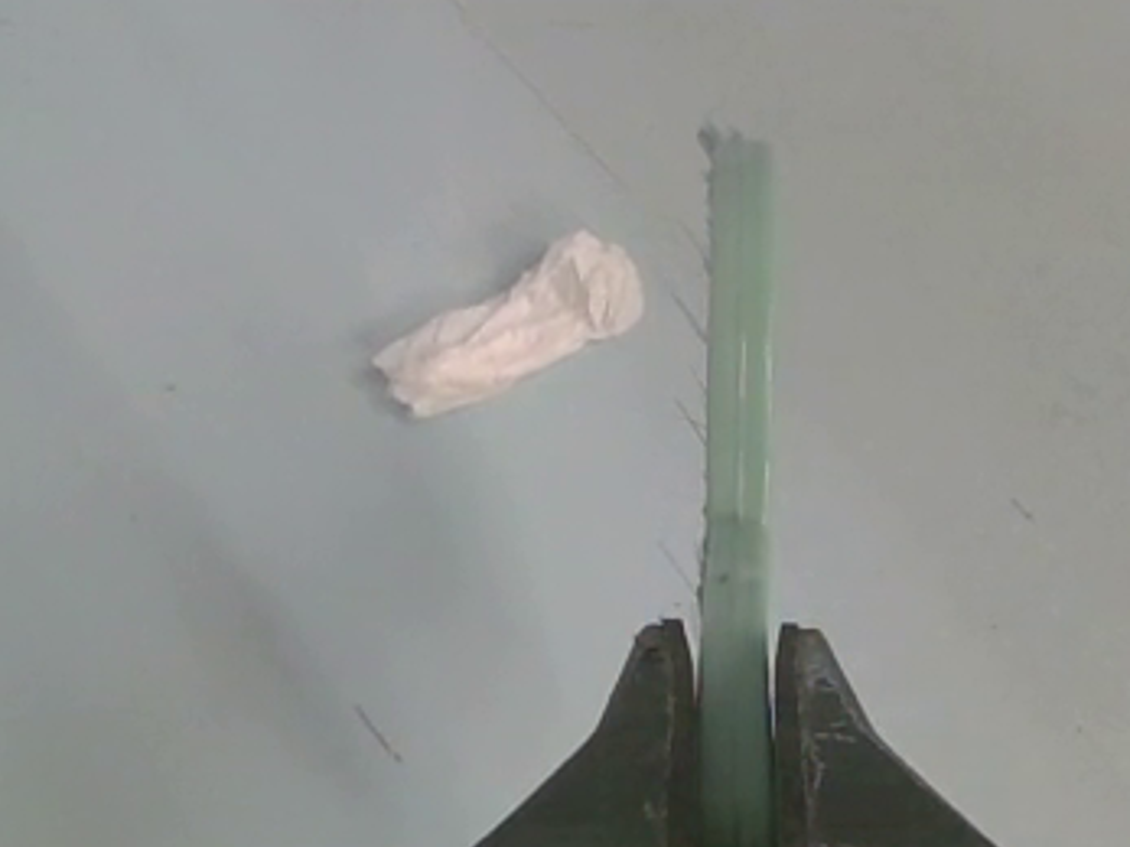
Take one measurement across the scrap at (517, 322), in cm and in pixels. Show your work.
True size ~ 10.0 cm
Edge pixels: (384, 389), (632, 266)
Size in pixels = sqrt((632 - 384)**2 + (389 - 266)**2) = 277 px
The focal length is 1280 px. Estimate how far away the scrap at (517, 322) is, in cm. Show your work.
Distance from the camera = focal length * true size / size in pixels = 1280 * 10.0 / 277 = 46.2 cm
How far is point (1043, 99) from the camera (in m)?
0.486
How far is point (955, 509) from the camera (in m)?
0.458
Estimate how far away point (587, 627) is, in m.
0.449
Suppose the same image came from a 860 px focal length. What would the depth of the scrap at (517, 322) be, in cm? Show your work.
Distance from the camera = focal length * true size / size in pixels = 860 * 10.0 / 277 = 31.0 cm
